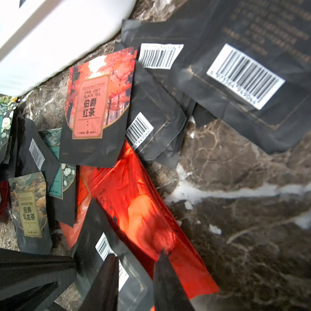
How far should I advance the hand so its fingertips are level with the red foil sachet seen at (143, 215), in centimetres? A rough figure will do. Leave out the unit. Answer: 2
